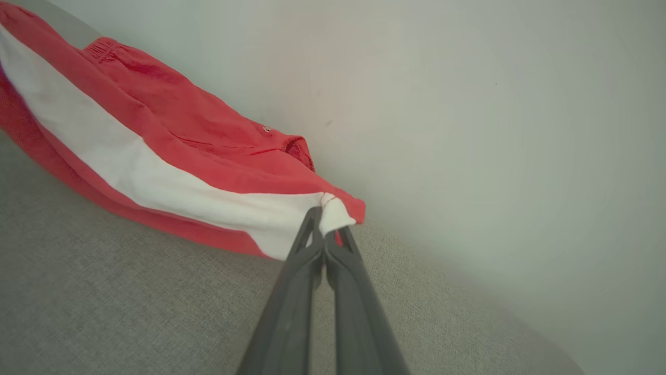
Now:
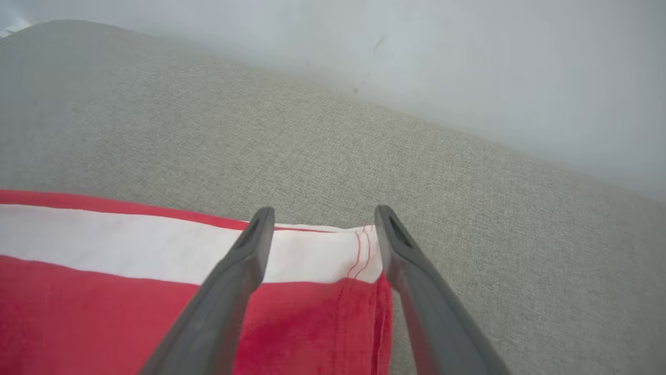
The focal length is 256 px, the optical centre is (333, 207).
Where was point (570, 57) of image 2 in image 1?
[465, 188]
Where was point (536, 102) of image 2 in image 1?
[439, 214]
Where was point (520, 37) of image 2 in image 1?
[432, 163]
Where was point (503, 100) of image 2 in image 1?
[415, 206]
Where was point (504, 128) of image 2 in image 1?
[413, 228]
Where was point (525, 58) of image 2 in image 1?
[434, 179]
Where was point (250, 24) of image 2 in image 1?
[221, 75]
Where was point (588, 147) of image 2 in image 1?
[473, 259]
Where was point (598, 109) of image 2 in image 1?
[482, 232]
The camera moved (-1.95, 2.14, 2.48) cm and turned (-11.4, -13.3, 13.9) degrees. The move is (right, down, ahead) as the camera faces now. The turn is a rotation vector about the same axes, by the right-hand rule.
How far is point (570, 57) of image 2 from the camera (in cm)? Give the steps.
In image 1: (465, 188)
Lens distortion: too large to triangulate
Depth ≈ 27.7 cm
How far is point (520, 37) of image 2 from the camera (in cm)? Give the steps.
In image 1: (432, 163)
Lens distortion: too large to triangulate
Depth ≈ 28.4 cm
